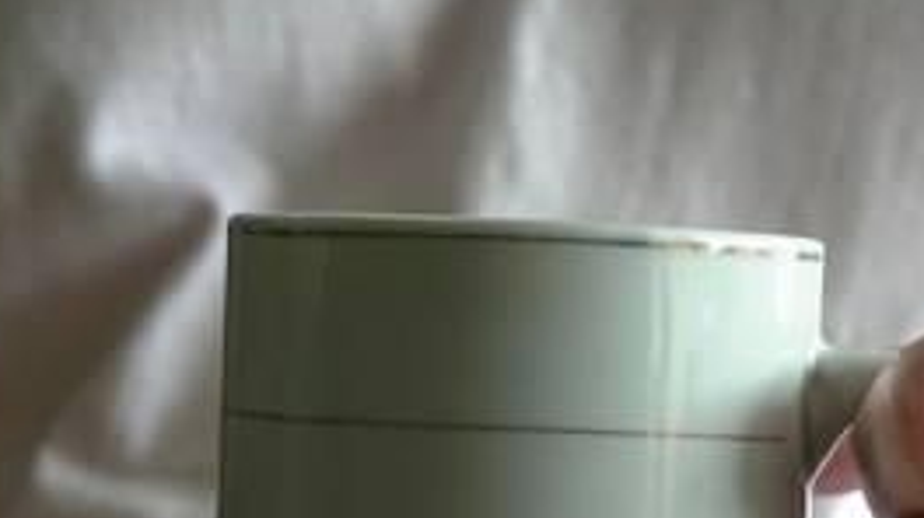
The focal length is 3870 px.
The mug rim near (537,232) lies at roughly 0.502 m from the camera.
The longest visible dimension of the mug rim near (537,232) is 0.080 m.
